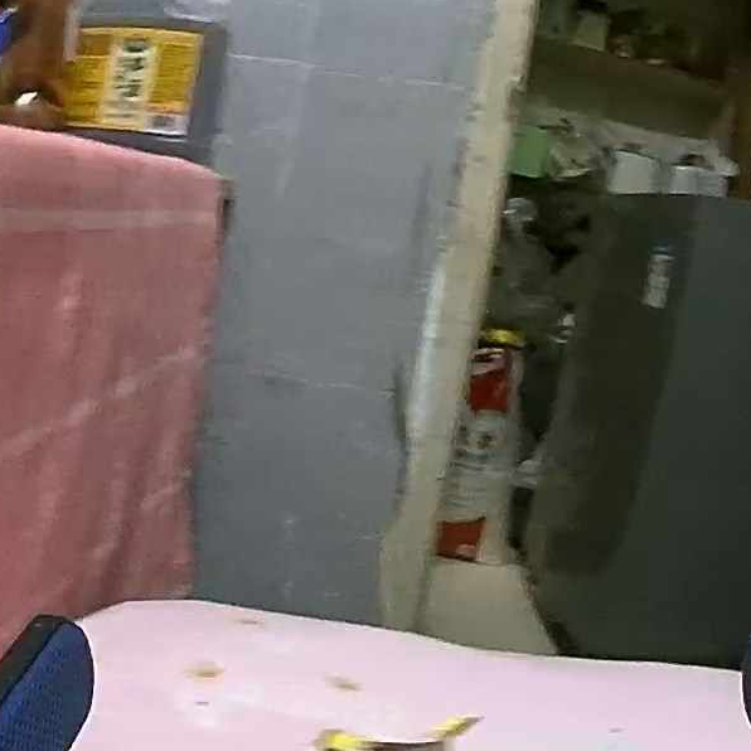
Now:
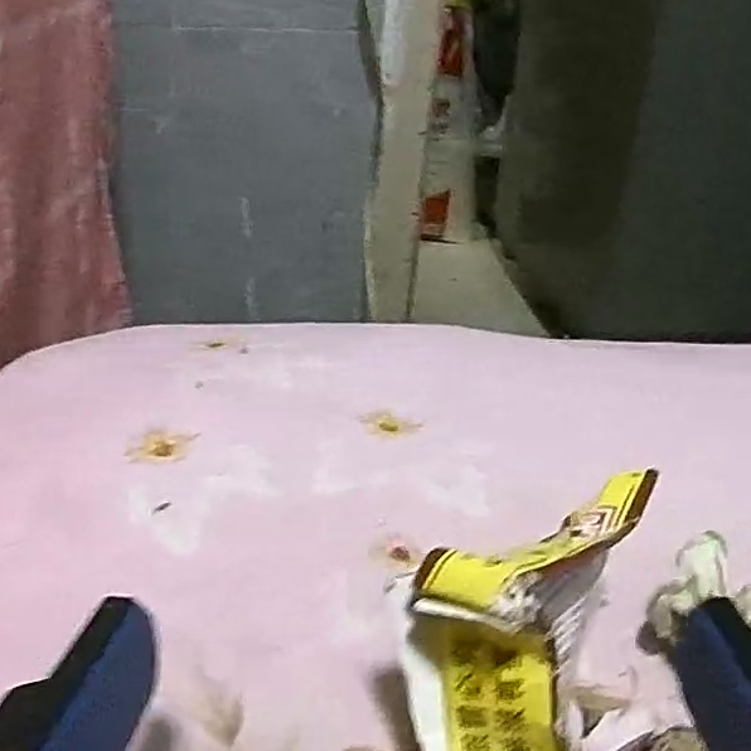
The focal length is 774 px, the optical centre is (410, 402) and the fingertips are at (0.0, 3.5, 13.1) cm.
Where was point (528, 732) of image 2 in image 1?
out of view
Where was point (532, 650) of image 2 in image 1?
out of view
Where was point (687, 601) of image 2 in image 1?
out of view
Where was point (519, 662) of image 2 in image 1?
out of view
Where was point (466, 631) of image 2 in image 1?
out of view
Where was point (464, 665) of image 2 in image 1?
out of view
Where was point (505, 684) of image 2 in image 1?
out of view
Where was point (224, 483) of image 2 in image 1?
[237, 698]
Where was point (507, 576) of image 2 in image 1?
[363, 741]
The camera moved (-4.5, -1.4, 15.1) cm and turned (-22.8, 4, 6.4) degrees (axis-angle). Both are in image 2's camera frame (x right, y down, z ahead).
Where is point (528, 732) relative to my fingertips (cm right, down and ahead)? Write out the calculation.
Match in image 1: out of view, so can't triangulate
Estimated depth ≈ 13.0 cm
Right of the camera ≈ 2.1 cm
Down from the camera ≈ 6.0 cm
From the fingertips = (right, down, depth) − fingertips = (2.1, 6.0, 13.0) − (0.0, 3.5, 13.1) = (2.1, 2.5, -0.1) cm
Would closing now pinch that exact spot? no
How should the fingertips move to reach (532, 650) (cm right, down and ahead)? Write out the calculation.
Match in image 1: out of view, so can't triangulate
Estimated depth ≈ 12.9 cm
Right of the camera ≈ 2.1 cm
Down from the camera ≈ 4.3 cm
From the fingertips = (right, down, depth) − fingertips = (2.1, 4.3, 12.9) − (0.0, 3.5, 13.1) = (2.1, 0.8, -0.2) cm
Would closing now pinch that exact spot? maybe
